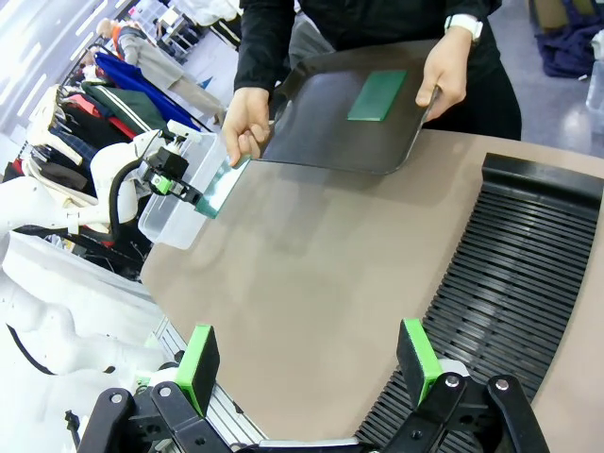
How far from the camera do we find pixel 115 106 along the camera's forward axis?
1.37 m

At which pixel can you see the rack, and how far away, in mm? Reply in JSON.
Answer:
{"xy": [511, 273], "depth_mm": 365}

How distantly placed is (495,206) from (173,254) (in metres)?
0.83

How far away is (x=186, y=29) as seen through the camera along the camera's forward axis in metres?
4.48

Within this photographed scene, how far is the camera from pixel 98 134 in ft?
4.74

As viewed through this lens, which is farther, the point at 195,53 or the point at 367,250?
the point at 195,53

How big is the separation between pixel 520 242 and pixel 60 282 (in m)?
2.11

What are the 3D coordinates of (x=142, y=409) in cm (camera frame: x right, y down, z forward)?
(-4.8, 5.3, 8.6)

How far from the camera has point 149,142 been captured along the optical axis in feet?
2.07

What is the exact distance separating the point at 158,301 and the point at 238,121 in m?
0.59

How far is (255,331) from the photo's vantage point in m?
0.61

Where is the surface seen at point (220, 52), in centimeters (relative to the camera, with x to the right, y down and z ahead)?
(-120.1, -263.9, 441.3)

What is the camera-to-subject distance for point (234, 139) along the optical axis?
1.784 feet

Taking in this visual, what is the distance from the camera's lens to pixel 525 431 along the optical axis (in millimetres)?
67

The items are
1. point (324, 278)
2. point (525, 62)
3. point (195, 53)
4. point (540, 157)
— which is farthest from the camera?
point (195, 53)

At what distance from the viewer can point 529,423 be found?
0.07m

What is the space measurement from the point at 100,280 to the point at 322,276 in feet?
6.26
